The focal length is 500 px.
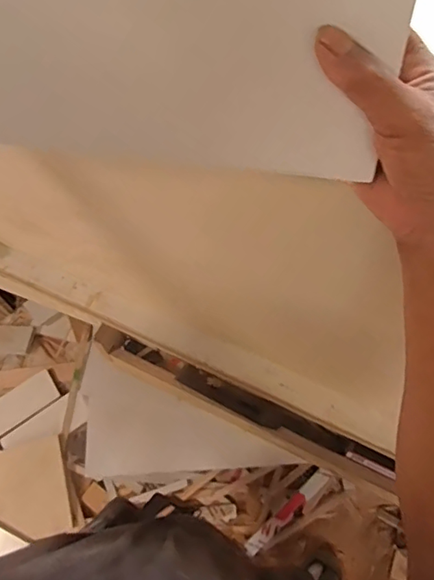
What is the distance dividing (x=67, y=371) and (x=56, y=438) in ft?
0.571

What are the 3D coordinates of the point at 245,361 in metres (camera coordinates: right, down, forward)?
(0.036, 0.089, 0.635)

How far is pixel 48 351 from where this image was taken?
141.0 cm

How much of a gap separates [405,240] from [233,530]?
3.797 ft

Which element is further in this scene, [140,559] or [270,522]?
[270,522]

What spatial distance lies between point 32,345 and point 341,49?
52.84 inches

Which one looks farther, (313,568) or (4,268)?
(313,568)

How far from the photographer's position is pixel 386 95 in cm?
23.1

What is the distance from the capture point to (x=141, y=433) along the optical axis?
1302 millimetres

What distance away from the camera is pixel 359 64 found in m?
0.228

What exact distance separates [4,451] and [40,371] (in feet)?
0.707

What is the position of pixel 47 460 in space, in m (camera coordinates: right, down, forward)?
(-0.425, 0.428, 1.294)

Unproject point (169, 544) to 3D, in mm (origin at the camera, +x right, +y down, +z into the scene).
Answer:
(-36, 192, 391)

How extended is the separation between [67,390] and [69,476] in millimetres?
213

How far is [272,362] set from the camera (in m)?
0.625

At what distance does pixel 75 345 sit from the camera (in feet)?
4.593

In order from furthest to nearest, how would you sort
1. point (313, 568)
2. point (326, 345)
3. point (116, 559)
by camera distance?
1. point (313, 568)
2. point (326, 345)
3. point (116, 559)

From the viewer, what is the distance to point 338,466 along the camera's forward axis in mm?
794

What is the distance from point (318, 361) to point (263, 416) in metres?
0.253

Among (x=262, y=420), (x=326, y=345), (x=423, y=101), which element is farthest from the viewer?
(x=262, y=420)

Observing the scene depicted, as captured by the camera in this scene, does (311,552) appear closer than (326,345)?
No

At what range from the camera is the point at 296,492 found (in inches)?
49.46

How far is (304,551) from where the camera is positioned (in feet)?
3.995
